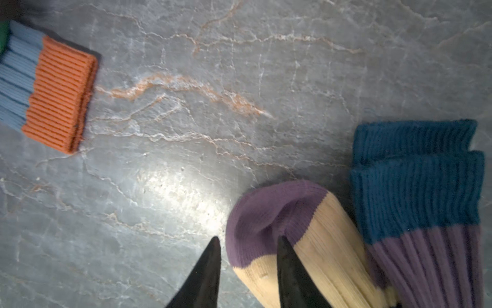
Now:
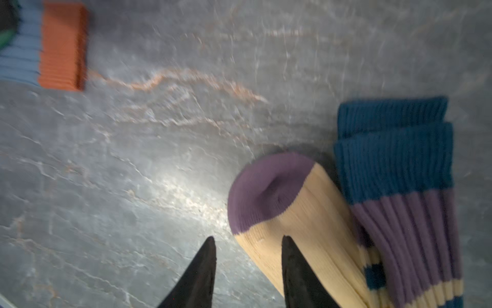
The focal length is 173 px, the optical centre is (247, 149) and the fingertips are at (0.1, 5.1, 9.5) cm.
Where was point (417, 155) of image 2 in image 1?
[443, 187]
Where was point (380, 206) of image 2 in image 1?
[401, 244]
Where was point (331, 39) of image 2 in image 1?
[347, 48]
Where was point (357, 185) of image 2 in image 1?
[375, 221]
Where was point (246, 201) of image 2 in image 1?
[248, 231]
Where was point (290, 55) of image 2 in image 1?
[300, 64]
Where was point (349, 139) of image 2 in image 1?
[368, 167]
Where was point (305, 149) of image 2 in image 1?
[314, 172]
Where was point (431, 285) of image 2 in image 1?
out of view
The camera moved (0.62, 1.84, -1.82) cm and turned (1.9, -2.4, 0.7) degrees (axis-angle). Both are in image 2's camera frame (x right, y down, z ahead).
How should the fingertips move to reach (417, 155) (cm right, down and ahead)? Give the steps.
Same point in image 1: (443, 187)
Lens distortion: small
Without the rotation = (443, 187) rotated by (-1.9, 2.4, -0.7) degrees = (463, 193)
Shift in x = 463 - 417 = 46 px
Pixels from centre = 463 - 247 = 216 px
Depth = (focal length * move right - pixels from centre * move ahead) / shift = (173 * 0.62 - 216 * (-1.82)) / 46 = (107.26 - (-393.12)) / 46 = 500.38 / 46 = 10.9 cm
Right of the camera = (x - centre x) * depth / focal length = (417 - 247) * 10.9 / 173 = 10.7 cm
Down from the camera = (y - centre y) * depth / focal length = (155 - 149) * 10.9 / 173 = 0.4 cm
Offset = (right, down, depth) - fingertips = (10.7, 0.4, 10.9) - (0.1, 5.1, 9.5) = (10.6, -4.7, 1.4) cm
Is that point where the fingertips would close? no
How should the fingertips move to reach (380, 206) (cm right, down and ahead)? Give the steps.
Same point in image 1: (401, 244)
Lens distortion: small
Without the rotation = (401, 244) rotated by (-1.9, 2.4, -0.7) degrees = (419, 254)
Shift in y = 254 - 206 = 48 px
Pixels from centre = 254 - 149 = 105 px
Depth = (focal length * move down - pixels from centre * move ahead) / shift = (173 * 1.84 - 105 * (-1.82)) / 48 = (318.32 - (-191.1)) / 48 = 509.42 / 48 = 10.6 cm
Right of the camera ~ 8.2 cm
Down from the camera ~ 3.2 cm
Offset = (right, down, depth) - fingertips = (8.2, 3.2, 10.6) - (0.1, 5.1, 9.5) = (8.1, -1.9, 1.1) cm
Is that point where the fingertips would close? no
